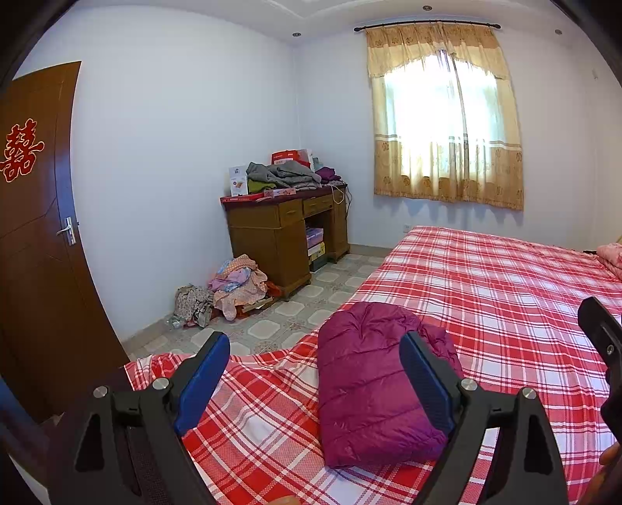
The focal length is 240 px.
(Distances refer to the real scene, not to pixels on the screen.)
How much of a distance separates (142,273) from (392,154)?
2284 millimetres

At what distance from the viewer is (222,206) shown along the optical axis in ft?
5.920

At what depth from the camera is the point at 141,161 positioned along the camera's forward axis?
1149 millimetres

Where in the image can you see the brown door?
(35, 248)

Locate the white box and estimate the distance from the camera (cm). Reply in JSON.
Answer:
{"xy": [238, 180], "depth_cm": 170.5}

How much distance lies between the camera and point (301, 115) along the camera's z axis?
233.6 centimetres

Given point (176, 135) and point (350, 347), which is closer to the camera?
point (350, 347)

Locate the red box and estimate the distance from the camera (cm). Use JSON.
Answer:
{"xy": [289, 156], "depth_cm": 208.7}

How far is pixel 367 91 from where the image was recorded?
1.870m

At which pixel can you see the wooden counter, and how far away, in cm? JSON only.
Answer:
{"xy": [280, 229], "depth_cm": 164.2}

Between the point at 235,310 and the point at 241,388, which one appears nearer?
the point at 241,388

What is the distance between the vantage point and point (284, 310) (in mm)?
1682

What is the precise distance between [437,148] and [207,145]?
1.930 m

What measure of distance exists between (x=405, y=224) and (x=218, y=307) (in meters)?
1.848

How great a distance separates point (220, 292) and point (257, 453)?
59.44 inches

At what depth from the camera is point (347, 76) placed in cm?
189.9

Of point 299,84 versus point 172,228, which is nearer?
point 172,228

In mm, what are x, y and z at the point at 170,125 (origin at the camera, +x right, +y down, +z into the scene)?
(-1002, -1001, 1242)

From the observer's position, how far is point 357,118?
2.047 metres

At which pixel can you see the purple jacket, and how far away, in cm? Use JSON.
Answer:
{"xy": [373, 381], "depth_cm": 29.2}

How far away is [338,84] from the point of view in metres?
1.983

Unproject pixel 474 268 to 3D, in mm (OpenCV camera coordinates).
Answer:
(607, 4, 756)

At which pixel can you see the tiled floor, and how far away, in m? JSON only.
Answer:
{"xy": [311, 306], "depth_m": 1.705}
